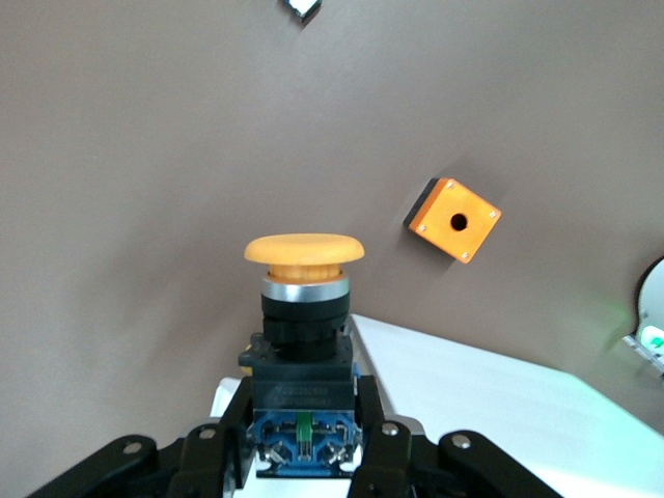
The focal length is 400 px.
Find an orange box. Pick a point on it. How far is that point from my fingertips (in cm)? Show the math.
Where the fingertips would meet: pixel (307, 396), depth ≈ 16.4 cm
Orange box: pixel (450, 217), depth ≈ 46.8 cm
Ahead = object depth − fingertip depth = 46.8 − 16.4 = 30.4 cm
Right of the fingertips ≈ 14.7 cm
Down from the fingertips ≈ -9.9 cm
Straight-line distance = √(ahead² + right² + down²) = √(30.4² + 14.7² + (-9.9)²) = 35.2 cm
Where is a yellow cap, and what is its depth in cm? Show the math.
Position in the image: (296, 256)
Edge pixels: (246, 257), (360, 257)
Apparent size = 360 − 246 = 114 px
Real size ≈ 3.7 cm
Depth = focal length × real size / apparent size = 400 × 3.7 / 114 = 13.0 cm
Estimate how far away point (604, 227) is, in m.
0.556
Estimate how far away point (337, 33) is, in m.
0.472
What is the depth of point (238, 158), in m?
0.493
